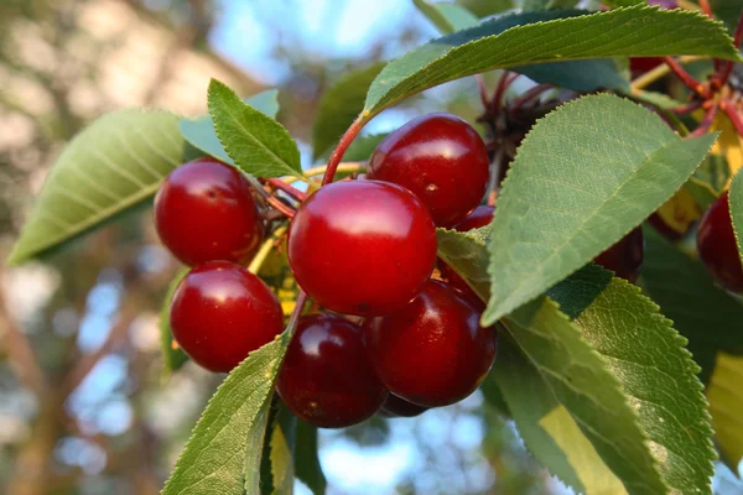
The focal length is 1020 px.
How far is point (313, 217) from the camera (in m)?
0.137
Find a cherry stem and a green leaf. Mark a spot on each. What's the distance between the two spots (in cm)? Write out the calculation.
Cherry stem: pixel (342, 149), depth ≈ 15.0 cm
Green leaf: pixel (546, 47), depth ≈ 14.9 cm
Gap in the image plane ≈ 3.3 cm
Depth gap = 15.0 - 14.9 = 0.1 cm
Straight-line distance = sqrt(gap in the image plane^2 + depth gap^2) = sqrt(3.3^2 + 0.1^2) = 3.3 cm
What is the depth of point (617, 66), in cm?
19.0
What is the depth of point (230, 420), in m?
0.149
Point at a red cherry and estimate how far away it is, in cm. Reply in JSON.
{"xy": [362, 246], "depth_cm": 13.6}
